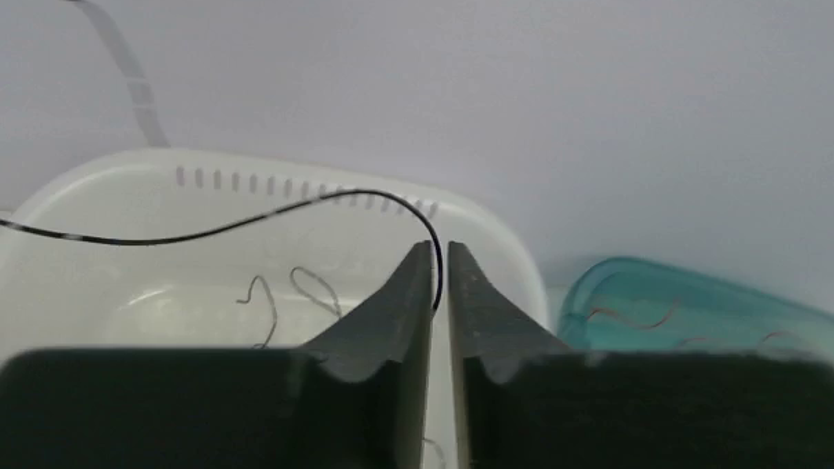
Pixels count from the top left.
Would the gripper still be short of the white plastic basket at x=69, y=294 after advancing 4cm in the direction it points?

yep

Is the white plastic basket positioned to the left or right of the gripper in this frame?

Left, as far as I can tell.

